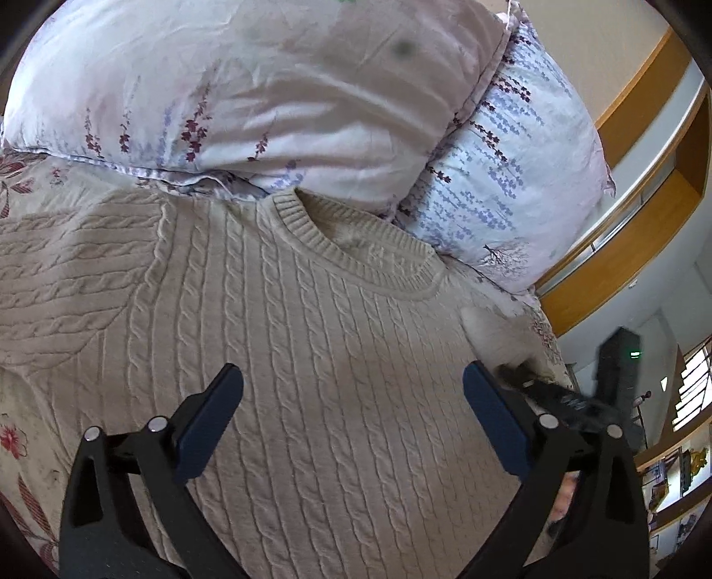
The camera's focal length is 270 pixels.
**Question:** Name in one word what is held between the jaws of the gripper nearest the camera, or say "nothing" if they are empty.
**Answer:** Nothing

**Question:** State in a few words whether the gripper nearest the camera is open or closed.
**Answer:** It is open.

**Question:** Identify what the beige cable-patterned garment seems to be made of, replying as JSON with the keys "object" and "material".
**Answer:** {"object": "sweater", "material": "knitted fabric"}

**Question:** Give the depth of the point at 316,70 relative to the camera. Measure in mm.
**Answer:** 150 mm.

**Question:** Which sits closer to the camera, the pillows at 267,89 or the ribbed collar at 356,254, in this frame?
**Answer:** The pillows.

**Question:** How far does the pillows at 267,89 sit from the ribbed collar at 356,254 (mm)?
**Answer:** 173 mm.

